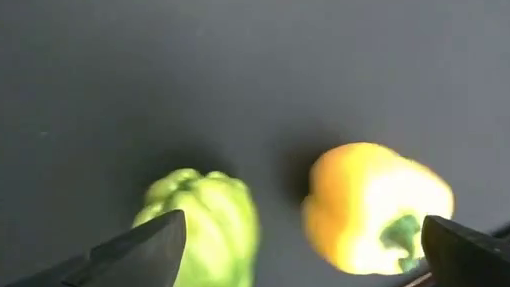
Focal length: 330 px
The distance separating the yellow pepper @ x=376, y=208 from the fingertips is 76 millimetres.
The arm's lateral step to align the jaws with the green pepper @ x=206, y=242 is 46 millimetres to the left.
Along the tool axis, the green pepper @ x=206, y=242 sits beyond the tool tip by 41 millimetres.
Seen from the hand camera, aiming at the green pepper @ x=206, y=242 calls for a shift down.
